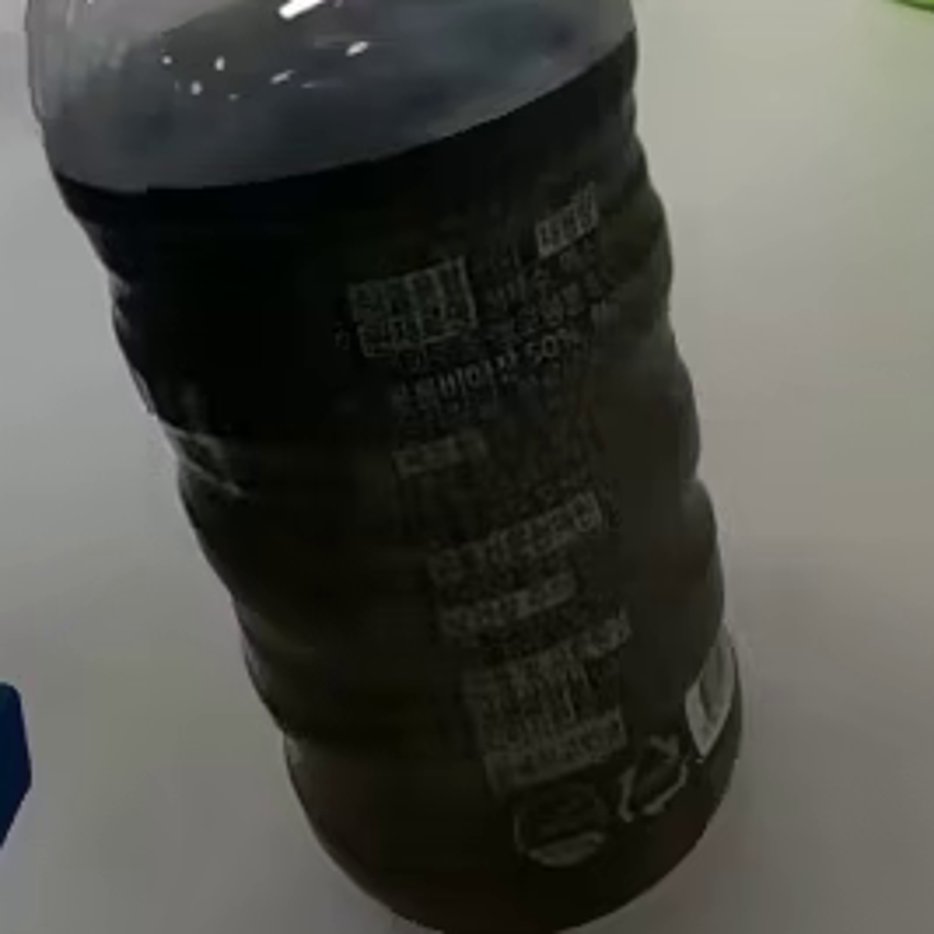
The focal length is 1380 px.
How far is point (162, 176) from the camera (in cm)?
13.6
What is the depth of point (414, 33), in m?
0.135
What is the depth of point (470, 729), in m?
0.168
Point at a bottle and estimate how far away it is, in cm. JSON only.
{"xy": [348, 138], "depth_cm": 13.3}
